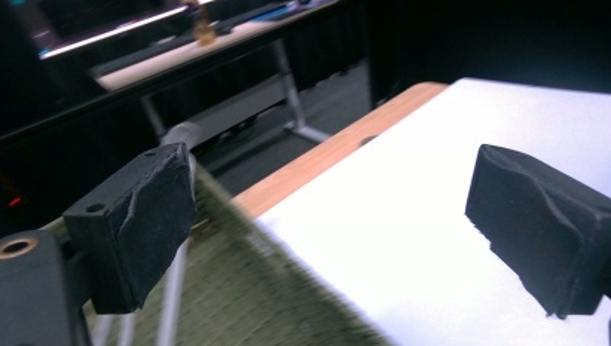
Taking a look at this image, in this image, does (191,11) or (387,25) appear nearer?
(191,11)

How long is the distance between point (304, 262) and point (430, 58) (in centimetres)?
107.6

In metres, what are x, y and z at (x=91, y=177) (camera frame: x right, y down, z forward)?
(-1.009, 0.021, 1.510)

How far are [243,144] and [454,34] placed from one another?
53.55 inches

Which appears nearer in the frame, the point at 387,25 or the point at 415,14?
the point at 415,14

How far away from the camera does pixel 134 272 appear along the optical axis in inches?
2.79

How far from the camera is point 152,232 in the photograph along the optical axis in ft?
0.25

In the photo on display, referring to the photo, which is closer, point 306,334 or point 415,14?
point 306,334

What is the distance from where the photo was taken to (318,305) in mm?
208

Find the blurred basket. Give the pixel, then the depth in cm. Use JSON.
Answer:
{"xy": [260, 299], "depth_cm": 32.3}

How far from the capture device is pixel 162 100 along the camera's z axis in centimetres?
157.8

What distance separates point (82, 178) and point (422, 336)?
1680 millimetres

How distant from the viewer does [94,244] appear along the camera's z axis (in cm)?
6.5

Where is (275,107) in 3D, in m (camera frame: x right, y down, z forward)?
(-0.222, -0.491, 2.417)

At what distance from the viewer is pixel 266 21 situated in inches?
51.38

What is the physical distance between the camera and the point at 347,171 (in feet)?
1.56

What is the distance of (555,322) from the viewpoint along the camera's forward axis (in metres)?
0.25

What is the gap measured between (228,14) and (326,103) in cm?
86.8
